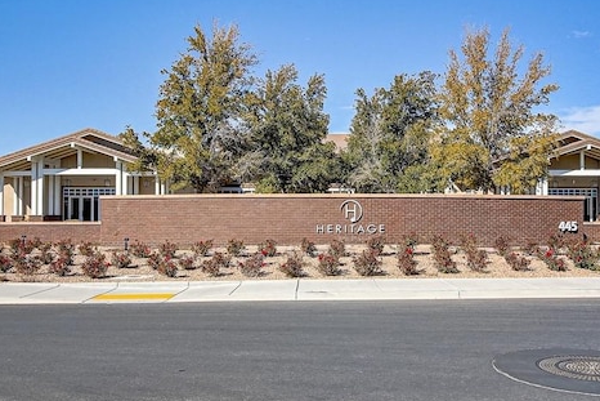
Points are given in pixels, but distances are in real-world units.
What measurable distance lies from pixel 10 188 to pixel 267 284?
30143 millimetres

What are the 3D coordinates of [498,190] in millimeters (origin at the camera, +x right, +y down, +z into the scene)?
(9443, -493, 29755)

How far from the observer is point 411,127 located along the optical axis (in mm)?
32194

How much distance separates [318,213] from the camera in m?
22.3

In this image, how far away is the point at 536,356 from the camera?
7160 mm

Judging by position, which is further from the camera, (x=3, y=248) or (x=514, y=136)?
(x=514, y=136)

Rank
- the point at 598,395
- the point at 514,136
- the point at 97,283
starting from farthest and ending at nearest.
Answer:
1. the point at 514,136
2. the point at 97,283
3. the point at 598,395

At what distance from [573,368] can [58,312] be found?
8.58m

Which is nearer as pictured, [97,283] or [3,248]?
[97,283]

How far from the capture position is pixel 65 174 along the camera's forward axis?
35.6m

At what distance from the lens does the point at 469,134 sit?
27.0m

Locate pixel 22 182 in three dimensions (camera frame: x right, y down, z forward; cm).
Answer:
(-1638, -106, 3905)

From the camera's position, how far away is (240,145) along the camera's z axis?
96.4 ft

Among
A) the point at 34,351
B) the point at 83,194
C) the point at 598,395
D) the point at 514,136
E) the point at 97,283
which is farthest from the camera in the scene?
the point at 83,194

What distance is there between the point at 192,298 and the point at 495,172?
1840 centimetres

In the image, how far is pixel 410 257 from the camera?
16406 millimetres

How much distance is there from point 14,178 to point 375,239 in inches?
1084

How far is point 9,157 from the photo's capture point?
116ft

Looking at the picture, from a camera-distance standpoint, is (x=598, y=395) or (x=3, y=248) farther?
(x=3, y=248)

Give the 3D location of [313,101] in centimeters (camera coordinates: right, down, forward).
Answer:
(70, -506, 3264)

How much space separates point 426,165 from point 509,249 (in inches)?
426

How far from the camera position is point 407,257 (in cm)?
1632

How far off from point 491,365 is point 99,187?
35.5 m
